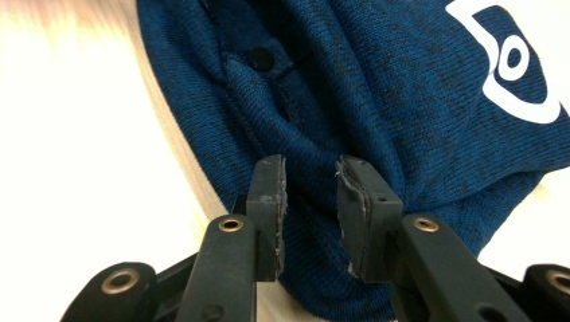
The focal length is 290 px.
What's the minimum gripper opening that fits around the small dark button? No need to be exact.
Around 0.01 m, I'd say.
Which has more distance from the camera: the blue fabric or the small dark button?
That's the small dark button.
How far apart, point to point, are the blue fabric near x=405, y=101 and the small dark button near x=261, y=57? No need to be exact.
roughly 0.07 m
